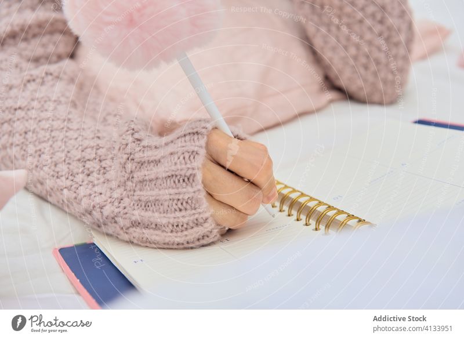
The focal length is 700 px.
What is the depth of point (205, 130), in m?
0.517
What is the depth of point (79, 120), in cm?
61.8
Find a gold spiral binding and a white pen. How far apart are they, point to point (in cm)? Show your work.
Gold spiral binding: at (314, 208), depth ≈ 54.7 cm
White pen: at (209, 103), depth ≈ 52.8 cm
Difference across the image ≈ 11.4 cm
Depth difference = 54.7 − 52.8 = 1.9 cm
Total distance = √(difference across the image² + depth difference²) = √(11.4² + 1.9²) = 11.6 cm
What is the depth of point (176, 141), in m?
0.533
